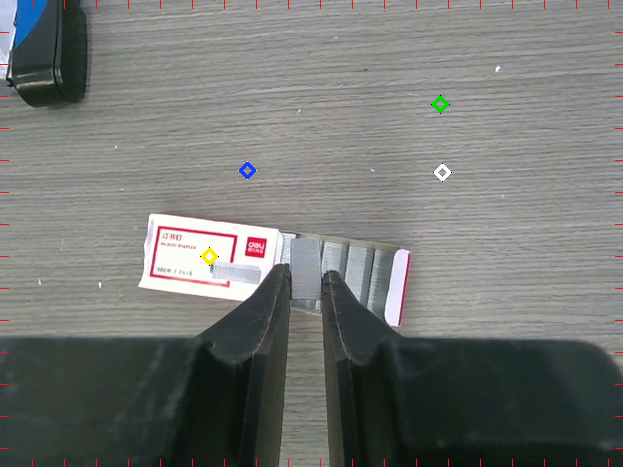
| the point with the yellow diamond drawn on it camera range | 19.2 cm |
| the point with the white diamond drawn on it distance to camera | 20.4 cm |
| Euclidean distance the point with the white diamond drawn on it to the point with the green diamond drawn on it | 3.9 cm |
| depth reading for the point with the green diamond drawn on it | 20.9 cm |
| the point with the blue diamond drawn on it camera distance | 21.0 cm |
